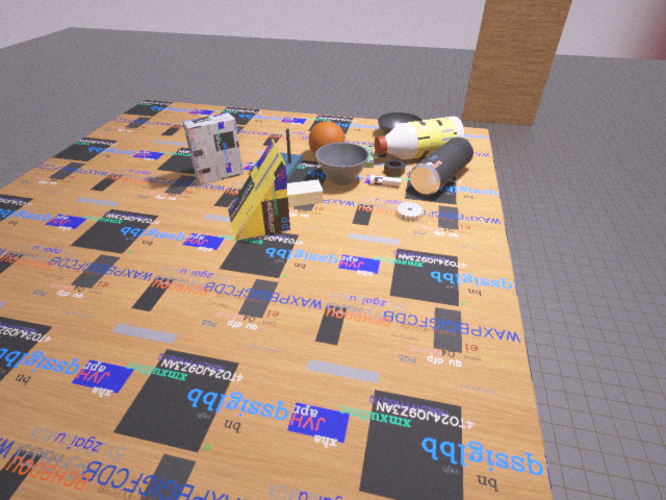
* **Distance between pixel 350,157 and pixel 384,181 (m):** 0.079 metres
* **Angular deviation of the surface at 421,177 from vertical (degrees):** 0°
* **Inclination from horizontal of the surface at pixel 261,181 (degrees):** 53°
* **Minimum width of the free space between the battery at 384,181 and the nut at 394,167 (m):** 0.020 metres
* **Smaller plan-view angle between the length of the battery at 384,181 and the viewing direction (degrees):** 77°
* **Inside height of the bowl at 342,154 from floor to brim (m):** 0.044 metres
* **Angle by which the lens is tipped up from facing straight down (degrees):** 50°
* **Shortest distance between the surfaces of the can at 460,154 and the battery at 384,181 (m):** 0.016 metres
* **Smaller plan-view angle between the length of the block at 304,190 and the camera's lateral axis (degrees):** 14°
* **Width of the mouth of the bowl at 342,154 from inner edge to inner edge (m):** 0.083 metres
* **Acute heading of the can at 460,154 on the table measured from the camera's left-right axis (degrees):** 52°
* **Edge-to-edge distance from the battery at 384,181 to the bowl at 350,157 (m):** 0.017 metres
